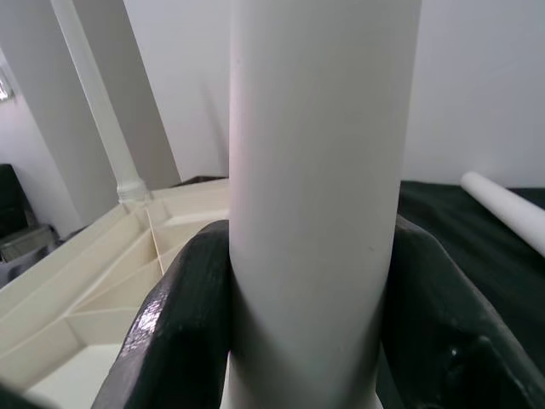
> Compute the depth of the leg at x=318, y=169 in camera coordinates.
Maybe 6.0 cm.
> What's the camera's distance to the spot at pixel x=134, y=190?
I'd say 61.9 cm.
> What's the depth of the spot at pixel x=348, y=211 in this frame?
Close to 6.1 cm.
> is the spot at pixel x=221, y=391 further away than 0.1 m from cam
No
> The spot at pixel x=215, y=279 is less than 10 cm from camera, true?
Yes
